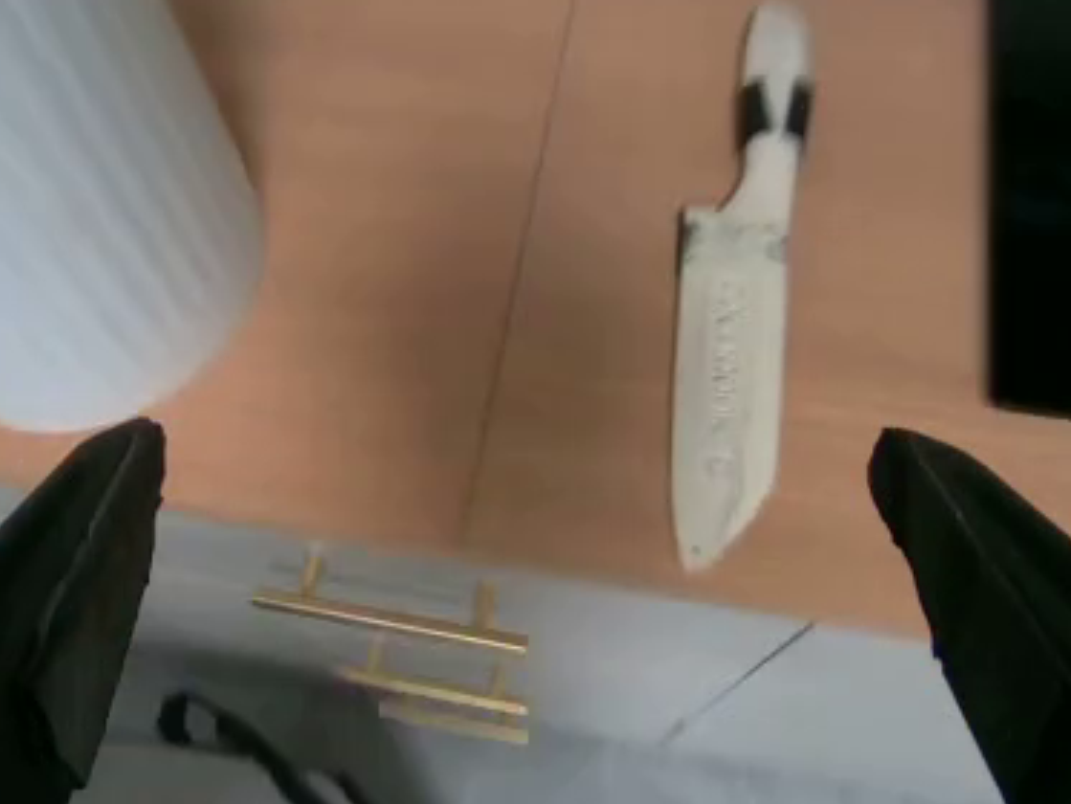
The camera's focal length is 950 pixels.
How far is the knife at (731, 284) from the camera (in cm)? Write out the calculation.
Real span ≈ 4.3 cm
Edges: (679, 280), (788, 290)
Span in the image = sqrt((788 - 679)^2 + (290 - 280)^2) = 109 px
Depth = focal length * real span / span in the image = 950 * 4.3 / 109 = 37.5 cm
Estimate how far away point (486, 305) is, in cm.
39.2
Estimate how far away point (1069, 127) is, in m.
0.41
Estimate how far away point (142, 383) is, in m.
0.37
